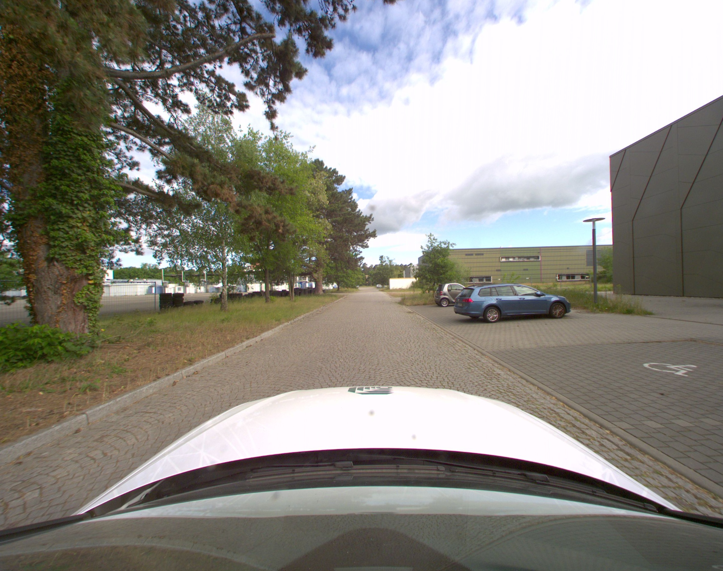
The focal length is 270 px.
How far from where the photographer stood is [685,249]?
15001 millimetres

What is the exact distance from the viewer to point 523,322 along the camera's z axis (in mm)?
9986

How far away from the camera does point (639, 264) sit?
1764 cm

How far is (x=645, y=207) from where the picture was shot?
17163 mm

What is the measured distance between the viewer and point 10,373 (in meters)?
4.10

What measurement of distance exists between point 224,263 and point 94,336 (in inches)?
403

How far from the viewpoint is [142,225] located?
10.3 meters

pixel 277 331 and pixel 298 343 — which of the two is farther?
pixel 277 331

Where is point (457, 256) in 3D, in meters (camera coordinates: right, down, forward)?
(24.65, -7.41, 73.00)

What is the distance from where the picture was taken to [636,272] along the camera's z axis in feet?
58.7

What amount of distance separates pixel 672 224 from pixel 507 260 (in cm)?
6053

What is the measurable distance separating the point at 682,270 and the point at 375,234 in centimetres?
2581

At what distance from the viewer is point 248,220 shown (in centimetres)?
903

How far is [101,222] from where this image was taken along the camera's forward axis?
532 centimetres

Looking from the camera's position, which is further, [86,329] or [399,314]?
[399,314]

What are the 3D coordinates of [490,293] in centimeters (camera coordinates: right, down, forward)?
(487, 39, 1065)

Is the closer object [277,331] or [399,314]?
[277,331]

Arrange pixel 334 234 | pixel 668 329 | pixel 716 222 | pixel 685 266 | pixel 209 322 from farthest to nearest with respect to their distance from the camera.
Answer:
pixel 334 234, pixel 685 266, pixel 716 222, pixel 209 322, pixel 668 329

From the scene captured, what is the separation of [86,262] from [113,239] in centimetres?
62

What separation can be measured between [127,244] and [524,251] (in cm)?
8254

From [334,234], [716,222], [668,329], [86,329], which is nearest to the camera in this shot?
[86,329]

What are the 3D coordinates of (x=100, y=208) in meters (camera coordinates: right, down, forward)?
(-5.19, -1.44, 5.28)

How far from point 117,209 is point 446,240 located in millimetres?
19491
